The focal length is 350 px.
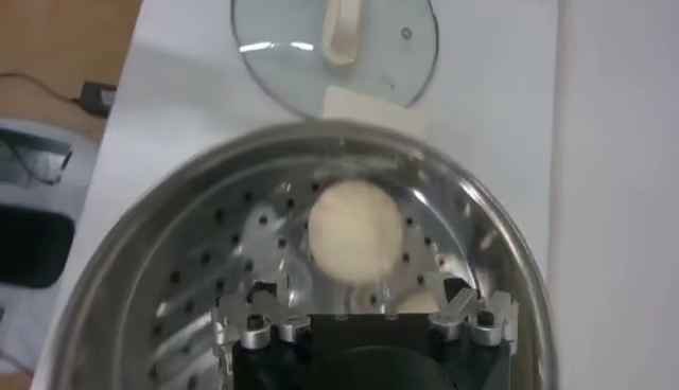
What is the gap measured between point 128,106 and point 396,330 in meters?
0.41

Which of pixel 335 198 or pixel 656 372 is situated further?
pixel 656 372

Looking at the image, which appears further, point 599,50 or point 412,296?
point 599,50

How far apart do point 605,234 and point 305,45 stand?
49.5 centimetres

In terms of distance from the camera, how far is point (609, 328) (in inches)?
19.12

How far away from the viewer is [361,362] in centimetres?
13.2

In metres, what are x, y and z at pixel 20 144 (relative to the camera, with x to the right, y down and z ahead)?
(-0.761, -0.134, 0.818)

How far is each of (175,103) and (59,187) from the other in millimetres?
608

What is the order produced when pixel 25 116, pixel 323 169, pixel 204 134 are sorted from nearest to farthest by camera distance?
pixel 323 169, pixel 204 134, pixel 25 116

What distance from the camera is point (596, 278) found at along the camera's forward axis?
487mm

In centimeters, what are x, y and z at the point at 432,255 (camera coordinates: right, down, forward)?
(7.6, 4.6, 29.6)

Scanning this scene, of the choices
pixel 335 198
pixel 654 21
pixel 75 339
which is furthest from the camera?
pixel 654 21

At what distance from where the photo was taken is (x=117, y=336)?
9.11 inches

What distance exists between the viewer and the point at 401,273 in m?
0.29

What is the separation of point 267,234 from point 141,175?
0.22m

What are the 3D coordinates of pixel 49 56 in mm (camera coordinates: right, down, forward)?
(-881, -436, 1041)

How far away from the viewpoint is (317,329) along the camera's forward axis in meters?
0.16

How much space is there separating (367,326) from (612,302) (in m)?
0.51

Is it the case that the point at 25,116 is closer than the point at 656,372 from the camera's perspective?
No

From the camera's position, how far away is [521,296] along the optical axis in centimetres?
25.2

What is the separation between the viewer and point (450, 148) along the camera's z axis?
0.48 m

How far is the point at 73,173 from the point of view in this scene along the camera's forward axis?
817 millimetres

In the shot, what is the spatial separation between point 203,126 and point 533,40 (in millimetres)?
509
